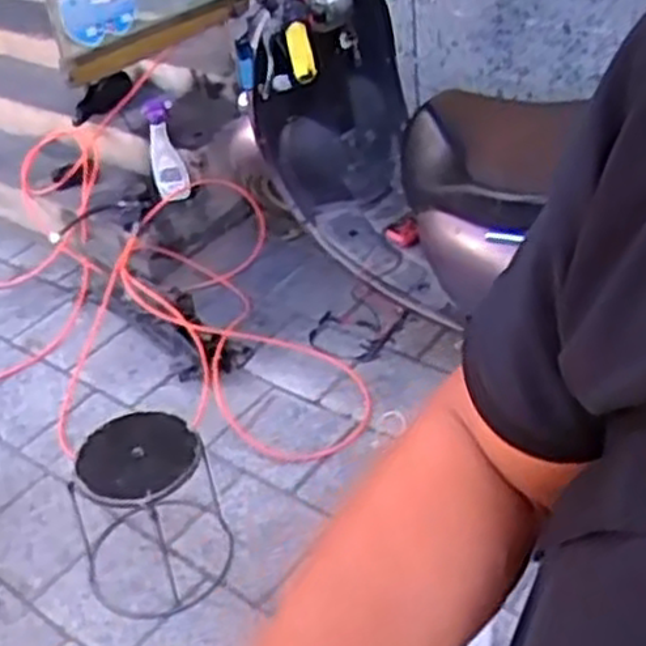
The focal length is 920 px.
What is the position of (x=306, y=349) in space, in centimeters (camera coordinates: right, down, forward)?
(-4.1, 6.5, 225.6)

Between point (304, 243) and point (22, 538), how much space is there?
44.27 inches

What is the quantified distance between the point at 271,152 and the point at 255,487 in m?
0.78

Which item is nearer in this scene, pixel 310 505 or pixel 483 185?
pixel 483 185

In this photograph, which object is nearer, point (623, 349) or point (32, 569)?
point (623, 349)

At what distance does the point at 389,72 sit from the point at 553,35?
410 mm

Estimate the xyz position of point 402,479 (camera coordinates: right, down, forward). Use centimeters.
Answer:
(3.7, 7.4, 44.6)

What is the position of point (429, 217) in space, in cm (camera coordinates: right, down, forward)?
(20.4, -20.2, 176.9)

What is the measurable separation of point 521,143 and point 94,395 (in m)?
1.25

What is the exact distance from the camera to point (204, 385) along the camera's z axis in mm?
2168

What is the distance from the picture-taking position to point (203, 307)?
2360mm

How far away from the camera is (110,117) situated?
2692 millimetres

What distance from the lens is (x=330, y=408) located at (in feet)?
6.89

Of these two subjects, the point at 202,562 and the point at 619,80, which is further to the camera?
the point at 202,562

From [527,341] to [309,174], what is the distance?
1903 mm

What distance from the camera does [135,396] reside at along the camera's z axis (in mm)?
2242

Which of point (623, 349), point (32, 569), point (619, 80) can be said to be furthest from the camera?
point (32, 569)

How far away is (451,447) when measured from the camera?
0.45 metres

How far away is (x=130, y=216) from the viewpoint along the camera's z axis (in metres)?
2.48

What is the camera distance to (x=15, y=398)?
2.25m

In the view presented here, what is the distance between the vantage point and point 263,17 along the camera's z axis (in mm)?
1732

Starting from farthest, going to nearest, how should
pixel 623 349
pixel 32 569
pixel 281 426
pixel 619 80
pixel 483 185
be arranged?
pixel 281 426 → pixel 32 569 → pixel 483 185 → pixel 619 80 → pixel 623 349

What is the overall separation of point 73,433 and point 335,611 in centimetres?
185.7
